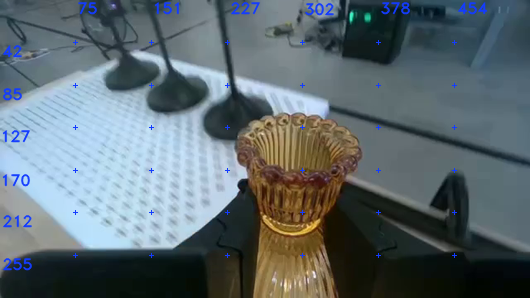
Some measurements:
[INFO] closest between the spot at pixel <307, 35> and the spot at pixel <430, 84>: the spot at pixel <430, 84>
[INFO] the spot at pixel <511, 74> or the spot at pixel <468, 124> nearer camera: the spot at pixel <468, 124>
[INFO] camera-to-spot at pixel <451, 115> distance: 1.74 meters
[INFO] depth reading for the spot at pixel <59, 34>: 3.35 meters
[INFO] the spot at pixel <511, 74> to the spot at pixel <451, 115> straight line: 0.86 meters
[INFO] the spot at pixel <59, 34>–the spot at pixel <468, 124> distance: 4.40 meters
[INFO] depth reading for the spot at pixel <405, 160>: 1.49 meters
